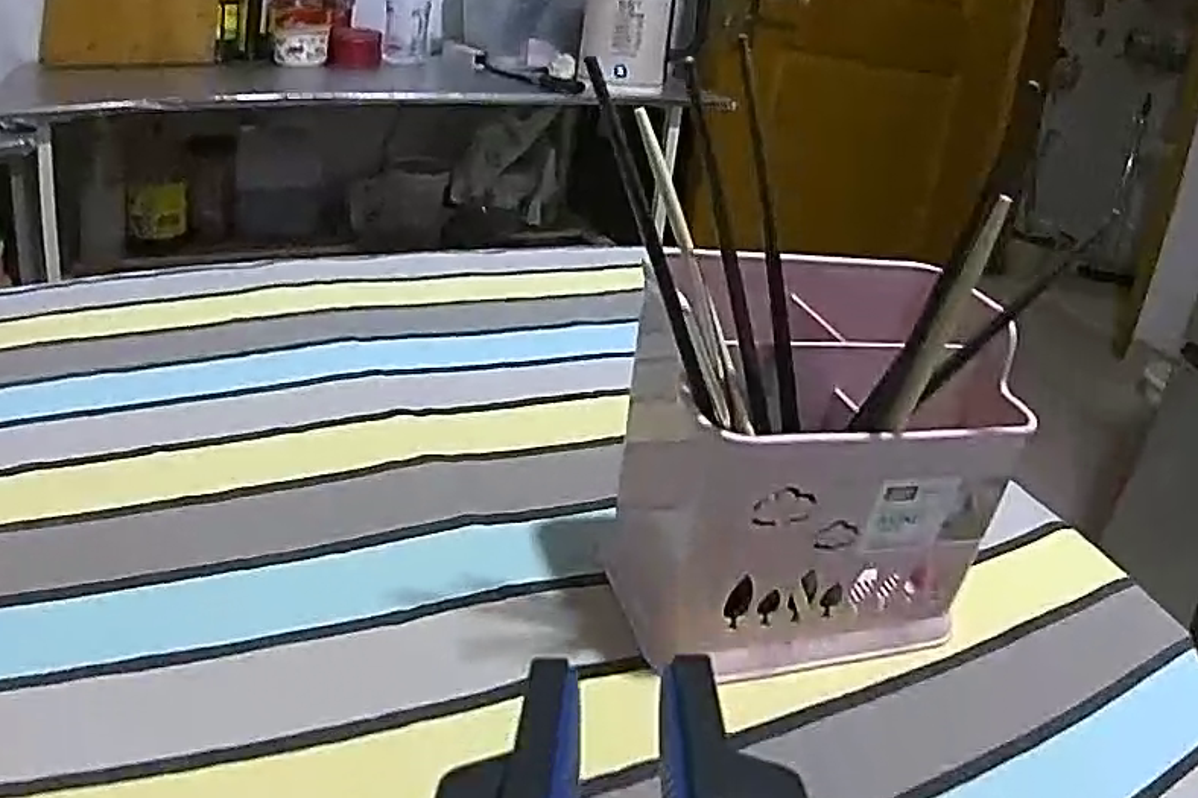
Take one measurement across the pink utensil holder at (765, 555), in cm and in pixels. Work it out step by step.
Real span ≈ 17.1 cm
Edges: (793, 667), (853, 261)
Apparent span = √((853 - 793)² + (667 - 261)²) = 410 px
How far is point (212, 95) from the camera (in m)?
1.136
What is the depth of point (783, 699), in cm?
34.3
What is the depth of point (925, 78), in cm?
180.7
